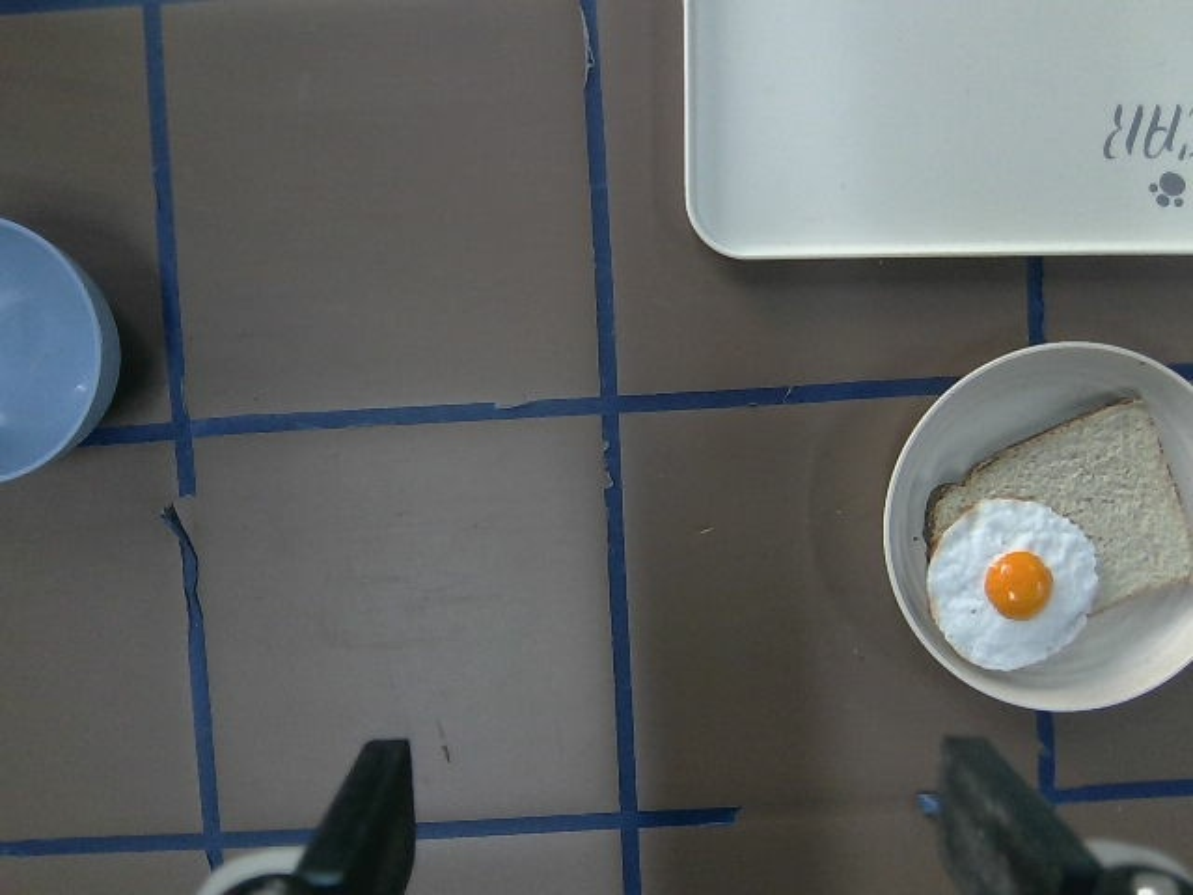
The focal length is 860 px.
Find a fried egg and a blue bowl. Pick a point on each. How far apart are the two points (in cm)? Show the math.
Fried egg: at (1013, 569), depth ≈ 45.7 cm
Blue bowl: at (60, 344), depth ≈ 47.9 cm
Offset across the image ≈ 53.2 cm
Depth offset = 47.9 − 45.7 = 2.2 cm
Straight-line distance = √(offset across the image² + depth offset²) = √(53.2² + 2.2²) = 53.2 cm
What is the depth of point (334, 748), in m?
0.497
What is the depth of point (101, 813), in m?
0.499
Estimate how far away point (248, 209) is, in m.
0.482
